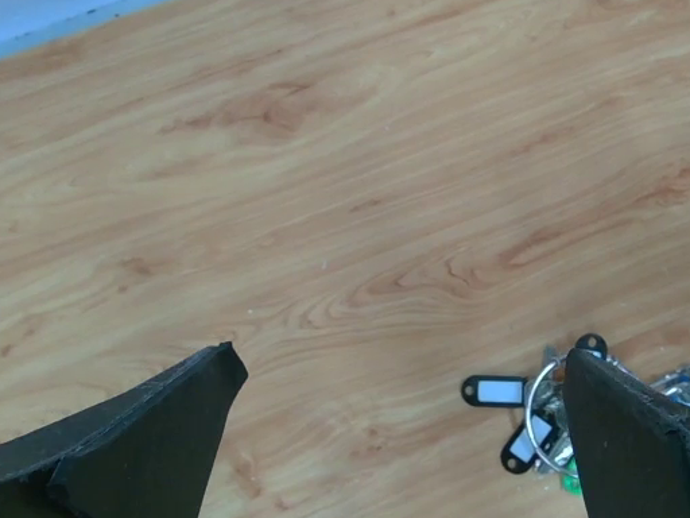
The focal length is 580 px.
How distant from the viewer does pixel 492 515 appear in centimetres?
36.9

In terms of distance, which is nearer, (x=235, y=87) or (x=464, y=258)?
(x=464, y=258)

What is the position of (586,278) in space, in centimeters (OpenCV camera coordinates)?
(17.8, 1.4, 41.4)

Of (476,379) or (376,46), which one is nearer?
(476,379)

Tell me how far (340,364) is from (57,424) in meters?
0.33

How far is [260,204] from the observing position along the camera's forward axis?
1.544 feet

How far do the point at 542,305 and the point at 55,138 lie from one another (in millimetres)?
422

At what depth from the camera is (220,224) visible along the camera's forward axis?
0.47 meters

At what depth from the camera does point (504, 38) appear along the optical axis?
493mm

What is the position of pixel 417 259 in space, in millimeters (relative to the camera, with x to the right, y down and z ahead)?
(55, 1, 437)

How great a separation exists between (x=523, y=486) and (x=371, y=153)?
0.28 m

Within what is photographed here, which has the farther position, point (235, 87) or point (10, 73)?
point (10, 73)

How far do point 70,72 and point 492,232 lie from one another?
1.289 ft

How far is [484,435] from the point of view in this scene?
0.39 metres

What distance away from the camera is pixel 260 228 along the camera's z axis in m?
0.46

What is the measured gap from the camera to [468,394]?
1.296 feet

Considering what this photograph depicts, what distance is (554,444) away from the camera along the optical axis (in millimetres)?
369

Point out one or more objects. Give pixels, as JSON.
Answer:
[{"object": "keyring", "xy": [543, 408]}]
